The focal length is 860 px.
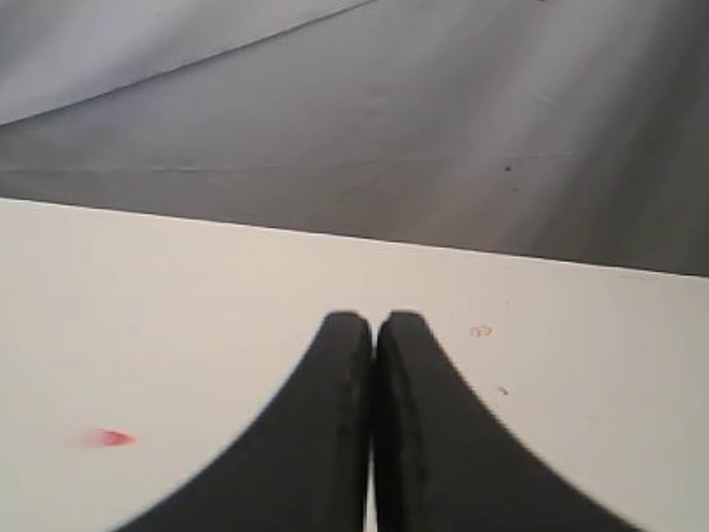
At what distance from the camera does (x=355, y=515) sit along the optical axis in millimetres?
73

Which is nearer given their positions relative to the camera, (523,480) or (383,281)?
(523,480)

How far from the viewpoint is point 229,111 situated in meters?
1.21

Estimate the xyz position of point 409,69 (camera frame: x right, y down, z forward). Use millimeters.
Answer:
(77, -273, 1183)

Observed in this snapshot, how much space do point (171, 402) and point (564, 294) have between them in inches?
12.08

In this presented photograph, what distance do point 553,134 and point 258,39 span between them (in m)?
0.44

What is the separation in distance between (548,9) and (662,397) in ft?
2.44

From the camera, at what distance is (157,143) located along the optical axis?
1234 millimetres

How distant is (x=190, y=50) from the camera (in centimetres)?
117.4

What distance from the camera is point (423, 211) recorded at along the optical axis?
126.4cm

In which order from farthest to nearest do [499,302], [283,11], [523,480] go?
1. [283,11]
2. [499,302]
3. [523,480]

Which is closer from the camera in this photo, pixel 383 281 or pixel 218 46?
pixel 383 281

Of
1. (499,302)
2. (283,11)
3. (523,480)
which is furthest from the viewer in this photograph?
(283,11)

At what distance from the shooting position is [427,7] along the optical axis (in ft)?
3.77

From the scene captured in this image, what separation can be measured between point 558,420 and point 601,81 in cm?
78.6

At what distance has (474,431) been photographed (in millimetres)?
86

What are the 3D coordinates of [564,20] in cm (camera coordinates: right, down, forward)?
(28.6, -33.5, 115.3)

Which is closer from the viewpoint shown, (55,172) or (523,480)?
(523,480)

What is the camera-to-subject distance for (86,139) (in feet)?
4.06

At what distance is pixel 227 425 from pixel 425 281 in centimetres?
22.2

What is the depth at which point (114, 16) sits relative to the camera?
3.800 feet

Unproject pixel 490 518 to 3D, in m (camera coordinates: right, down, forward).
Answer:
(0.010, 0.019, 0.069)

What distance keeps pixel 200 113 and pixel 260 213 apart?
0.558 ft
